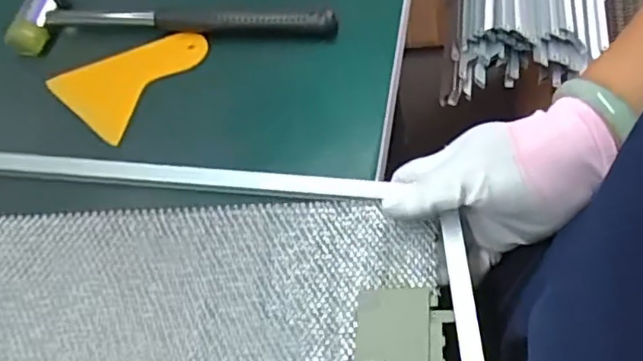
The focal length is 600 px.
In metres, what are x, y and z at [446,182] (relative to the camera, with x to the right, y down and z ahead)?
(0.070, 0.001, 0.325)

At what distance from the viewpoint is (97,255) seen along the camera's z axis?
0.401 m

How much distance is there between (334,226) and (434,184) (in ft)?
0.242

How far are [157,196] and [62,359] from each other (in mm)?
108

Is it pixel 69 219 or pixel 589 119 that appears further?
pixel 69 219

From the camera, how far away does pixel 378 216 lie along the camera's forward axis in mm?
368

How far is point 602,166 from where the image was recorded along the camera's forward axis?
0.303m

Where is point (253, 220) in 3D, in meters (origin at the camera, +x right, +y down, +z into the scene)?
(-0.038, 0.024, 0.386)

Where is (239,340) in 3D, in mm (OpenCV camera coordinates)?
(-42, 89, 355)

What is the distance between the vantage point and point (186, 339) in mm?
364

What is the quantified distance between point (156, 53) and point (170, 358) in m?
0.233

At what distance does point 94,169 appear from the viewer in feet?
1.407

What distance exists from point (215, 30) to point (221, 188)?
0.459ft

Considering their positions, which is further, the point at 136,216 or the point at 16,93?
the point at 16,93

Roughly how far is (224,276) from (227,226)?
3.1 cm

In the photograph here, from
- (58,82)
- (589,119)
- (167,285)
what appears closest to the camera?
(589,119)

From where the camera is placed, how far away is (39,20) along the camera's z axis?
20.09 inches

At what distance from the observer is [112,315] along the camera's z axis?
384 millimetres

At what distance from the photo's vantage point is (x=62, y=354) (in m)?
0.379

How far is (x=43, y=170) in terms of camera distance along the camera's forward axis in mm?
440

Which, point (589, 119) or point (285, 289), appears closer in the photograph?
point (589, 119)

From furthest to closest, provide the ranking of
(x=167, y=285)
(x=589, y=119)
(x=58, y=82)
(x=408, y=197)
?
(x=58, y=82) → (x=167, y=285) → (x=408, y=197) → (x=589, y=119)

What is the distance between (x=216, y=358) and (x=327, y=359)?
62 millimetres
